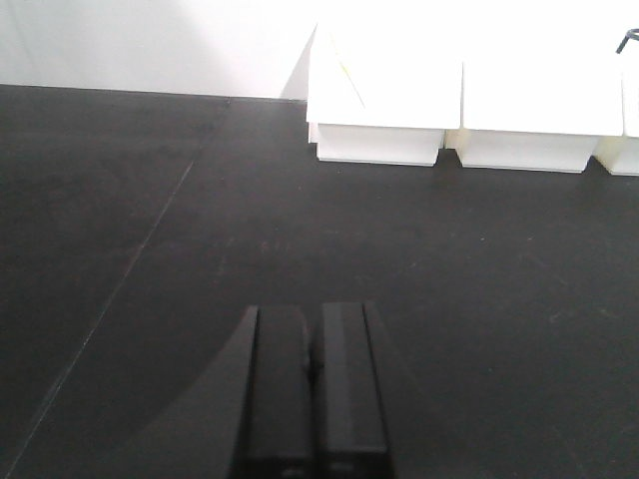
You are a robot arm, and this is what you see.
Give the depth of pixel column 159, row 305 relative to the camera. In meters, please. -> 0.339 m
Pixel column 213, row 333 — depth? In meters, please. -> 0.319 m
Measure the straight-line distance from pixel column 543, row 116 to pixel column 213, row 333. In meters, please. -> 0.377 m
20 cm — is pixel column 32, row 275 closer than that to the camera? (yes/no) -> no
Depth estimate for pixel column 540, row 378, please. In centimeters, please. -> 29.9 cm
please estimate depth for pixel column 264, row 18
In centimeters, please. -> 66.4 cm
